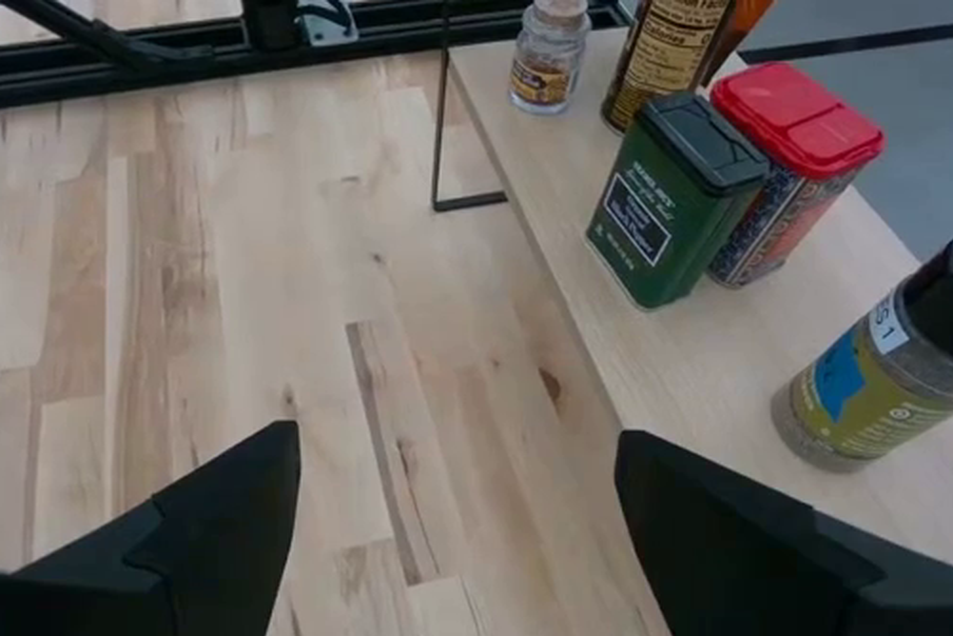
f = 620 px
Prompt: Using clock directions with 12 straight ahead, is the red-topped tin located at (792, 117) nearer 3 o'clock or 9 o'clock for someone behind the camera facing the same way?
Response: 3 o'clock.

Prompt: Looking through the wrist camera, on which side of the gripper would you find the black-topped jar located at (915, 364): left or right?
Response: Right.

